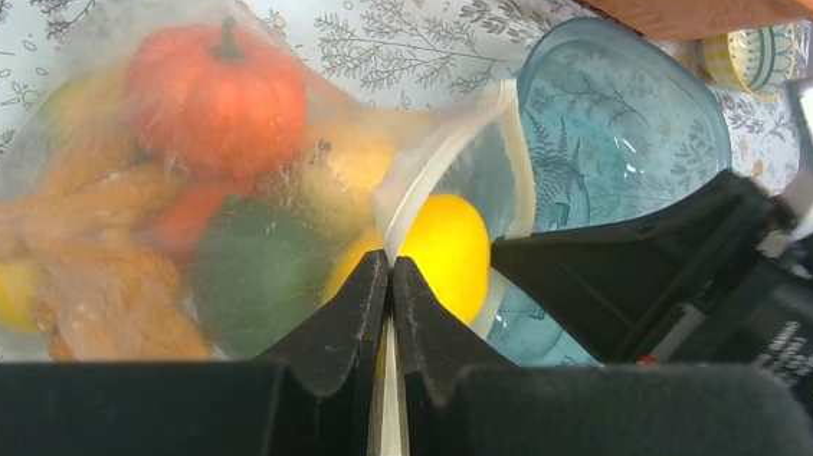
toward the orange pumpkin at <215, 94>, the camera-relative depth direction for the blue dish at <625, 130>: closer
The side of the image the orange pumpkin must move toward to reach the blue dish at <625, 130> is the right.
